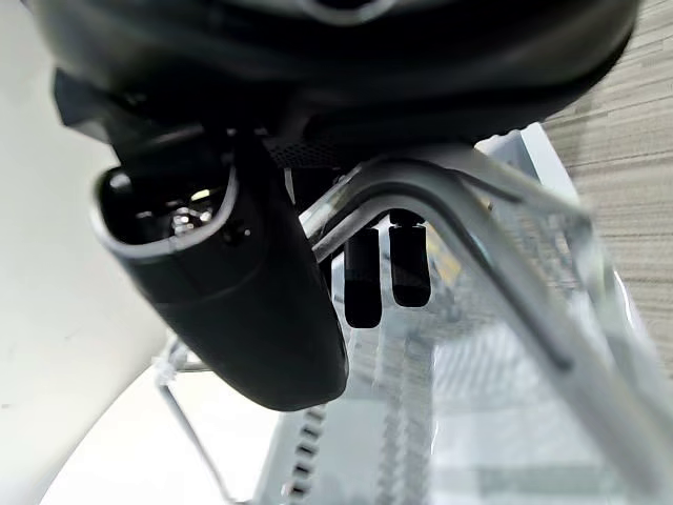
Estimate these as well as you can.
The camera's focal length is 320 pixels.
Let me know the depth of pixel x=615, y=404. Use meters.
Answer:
It's 0.10 m away.
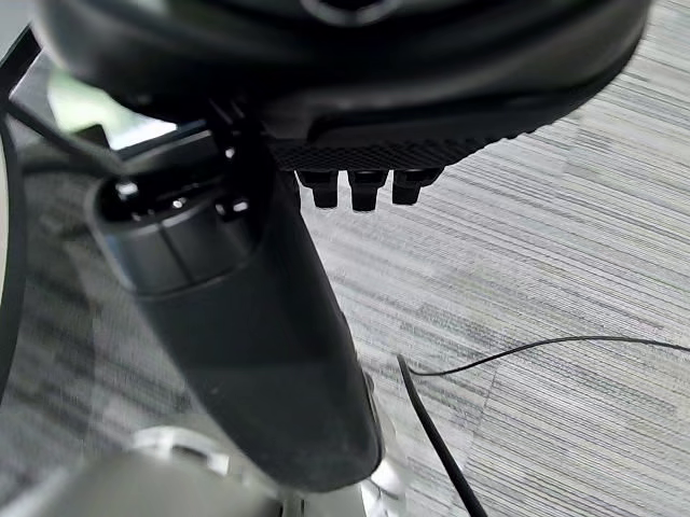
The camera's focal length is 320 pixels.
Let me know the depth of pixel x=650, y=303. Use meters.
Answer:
It's 0.59 m away.
